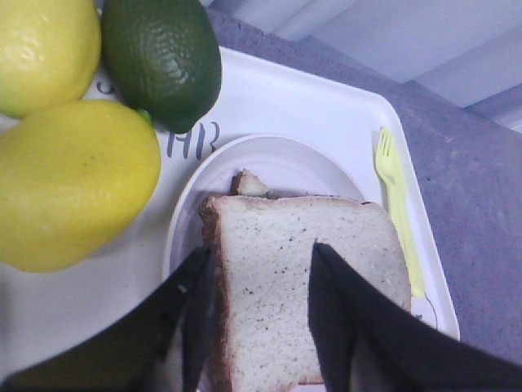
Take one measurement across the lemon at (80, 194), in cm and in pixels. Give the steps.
Real size ≈ 6.9 cm
Edge pixels: (80, 100), (80, 260)
Apparent size = 260 - 100 = 160 px
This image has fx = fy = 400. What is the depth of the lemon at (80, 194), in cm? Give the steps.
Distance = focal length * real size / apparent size = 400 * 6.9 / 160 = 17.2 cm
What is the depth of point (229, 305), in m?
0.21
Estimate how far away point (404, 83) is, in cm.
50.3
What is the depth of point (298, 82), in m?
0.35
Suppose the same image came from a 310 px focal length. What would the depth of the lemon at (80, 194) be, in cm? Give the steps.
Distance = focal length * real size / apparent size = 310 * 6.9 / 160 = 13.4 cm
